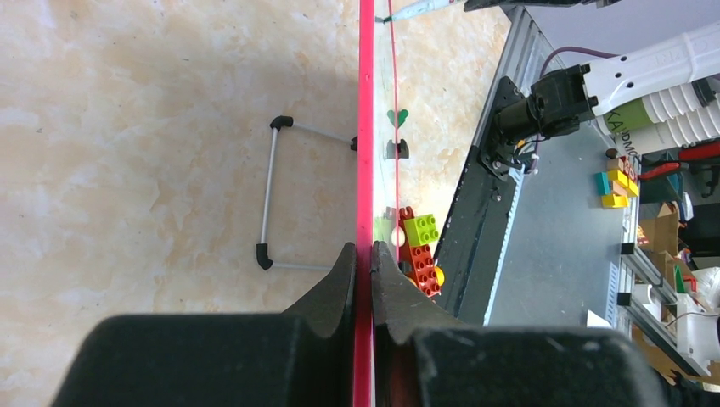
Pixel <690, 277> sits 256.2 cm from the camera.
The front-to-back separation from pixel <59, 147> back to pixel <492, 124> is 33.3 cm.
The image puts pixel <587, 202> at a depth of 77.4 cm.
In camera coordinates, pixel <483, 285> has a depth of 53.1 cm.
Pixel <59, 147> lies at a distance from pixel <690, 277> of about 345.5 cm.
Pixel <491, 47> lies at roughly 65.8 cm from the camera.
